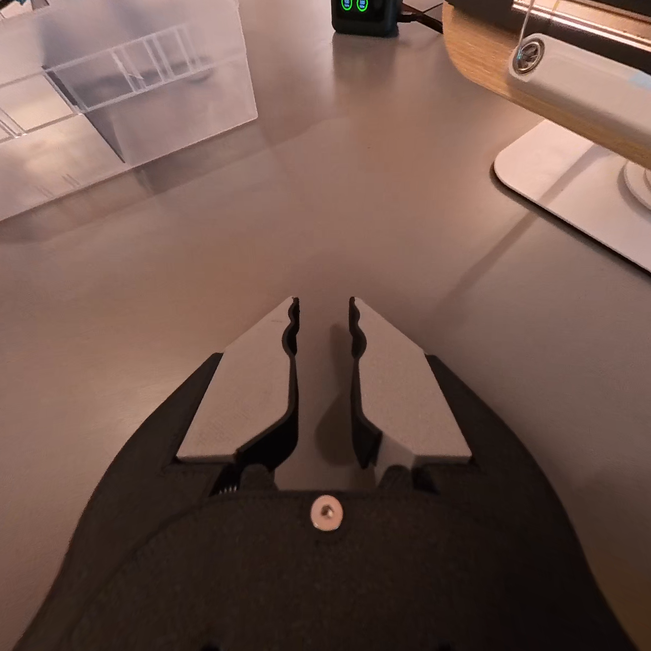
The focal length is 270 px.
Say which is nearer to the lens: the point at (x=2, y=457) or the point at (x=641, y=197).
A) the point at (x=2, y=457) B) the point at (x=641, y=197)
A

What's the spatial distance between the point at (x=131, y=165) and the point at (x=62, y=214)?
A) 3.9 cm B) 7.3 cm C) 2.1 cm
B

Work out how far the point at (x=131, y=165) is from the camera's viewpoint.
A) 73.2 cm B) 43.2 cm C) 25.5 cm
C

